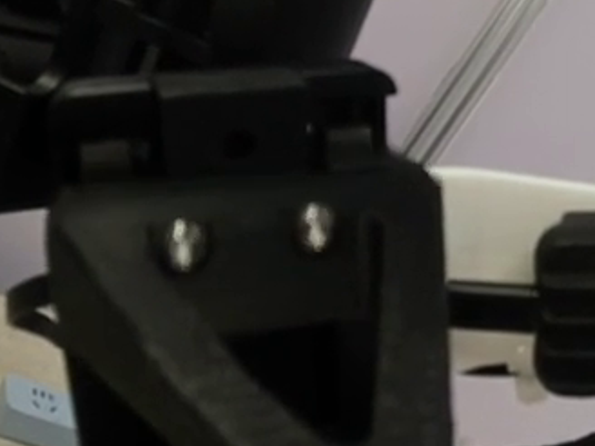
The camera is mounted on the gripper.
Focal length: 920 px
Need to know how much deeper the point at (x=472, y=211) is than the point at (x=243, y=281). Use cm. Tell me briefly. Around 5 cm deeper.
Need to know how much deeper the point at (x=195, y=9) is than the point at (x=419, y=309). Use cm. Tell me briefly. Around 10 cm deeper.
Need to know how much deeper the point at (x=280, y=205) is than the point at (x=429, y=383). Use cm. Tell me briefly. Around 3 cm deeper.
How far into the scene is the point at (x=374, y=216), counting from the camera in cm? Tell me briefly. Roughly 14 cm.
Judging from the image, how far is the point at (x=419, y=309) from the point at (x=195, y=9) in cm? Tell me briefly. 13 cm
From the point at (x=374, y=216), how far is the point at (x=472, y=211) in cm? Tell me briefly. Approximately 6 cm.
